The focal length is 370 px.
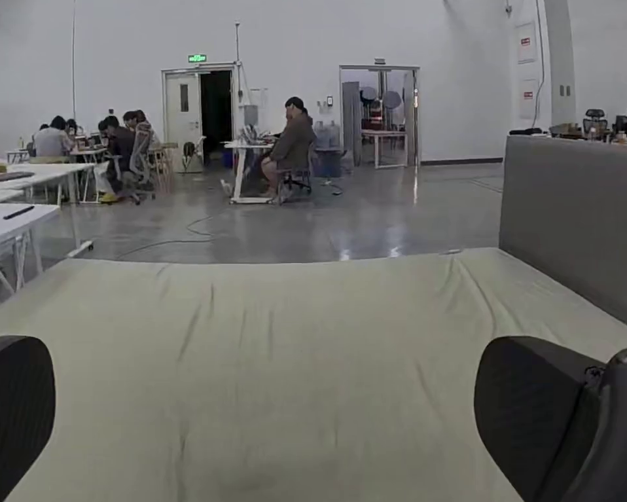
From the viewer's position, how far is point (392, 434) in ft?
2.312

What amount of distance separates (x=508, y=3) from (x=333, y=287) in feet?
28.115

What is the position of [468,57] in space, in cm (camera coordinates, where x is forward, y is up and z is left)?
(673.1, 383.7, -343.0)

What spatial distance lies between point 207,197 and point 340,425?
4.537m

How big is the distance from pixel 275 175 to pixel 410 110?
4134 mm

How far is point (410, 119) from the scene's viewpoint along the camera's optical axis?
708.7cm

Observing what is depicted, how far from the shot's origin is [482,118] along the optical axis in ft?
23.691

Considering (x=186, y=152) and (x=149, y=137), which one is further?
(x=186, y=152)

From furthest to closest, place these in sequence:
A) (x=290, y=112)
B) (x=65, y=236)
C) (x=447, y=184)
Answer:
1. (x=447, y=184)
2. (x=290, y=112)
3. (x=65, y=236)

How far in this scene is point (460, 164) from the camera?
7.486 m

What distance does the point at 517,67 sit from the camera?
678.6 centimetres

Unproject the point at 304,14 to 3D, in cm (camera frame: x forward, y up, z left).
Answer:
(604.5, 442.8, 7.6)

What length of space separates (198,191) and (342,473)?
510.6 cm

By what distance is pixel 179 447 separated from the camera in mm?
642

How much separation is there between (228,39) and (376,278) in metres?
6.390

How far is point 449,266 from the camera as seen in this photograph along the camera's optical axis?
57.83 inches

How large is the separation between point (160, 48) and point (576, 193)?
7123 mm

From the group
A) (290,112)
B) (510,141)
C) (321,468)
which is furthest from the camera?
(290,112)

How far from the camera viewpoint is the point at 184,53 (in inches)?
236.52

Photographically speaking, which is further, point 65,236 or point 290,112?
point 290,112

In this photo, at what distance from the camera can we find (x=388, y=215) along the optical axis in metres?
4.138

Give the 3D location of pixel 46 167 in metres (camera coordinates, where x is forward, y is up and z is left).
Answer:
(2.420, 0.570, 2.139)

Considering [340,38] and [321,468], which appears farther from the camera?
[340,38]
